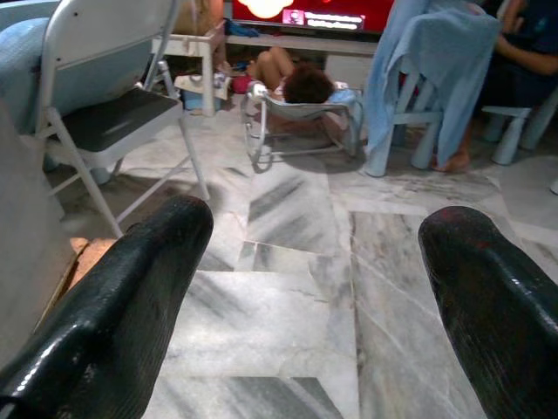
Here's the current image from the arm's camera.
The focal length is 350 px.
**Question:** For this image, determine the depth of the spot at pixel (370, 78). [centimetres] Tell me briefly.
**Answer:** 132 cm, roughly.

**Question:** Of the two, the spot at pixel (340, 267) and the spot at pixel (426, 141), which one is farther back? Tell me briefly.
**Answer:** The spot at pixel (426, 141) is deeper.

**Question:** Is the spot at pixel (481, 26) set back farther from the camera than the spot at pixel (444, 109)? Yes or no?
**Answer:** no

**Question:** Depth reading at the spot at pixel (391, 21), in centimetres? Tell me briefly.
**Answer:** Somewhere near 122 cm.

**Question:** What's the as-the-crow-flies distance from the spot at pixel (370, 78) to the spot at pixel (444, 109), in centimetres? Tell me briefly.
**Answer:** Close to 33 cm.

